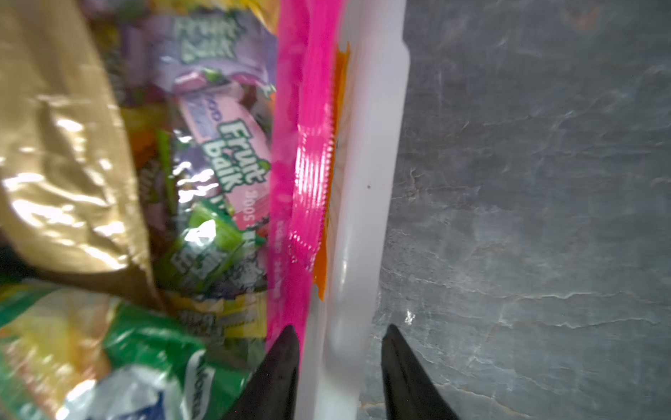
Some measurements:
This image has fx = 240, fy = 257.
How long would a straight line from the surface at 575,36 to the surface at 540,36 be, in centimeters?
2.0 cm.
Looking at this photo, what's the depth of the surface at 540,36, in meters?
0.153 m.
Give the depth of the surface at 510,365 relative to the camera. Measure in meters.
0.189 m.
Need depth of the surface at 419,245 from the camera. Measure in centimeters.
18.8 cm.
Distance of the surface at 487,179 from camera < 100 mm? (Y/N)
N.
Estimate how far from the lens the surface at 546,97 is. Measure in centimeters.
15.7 cm.
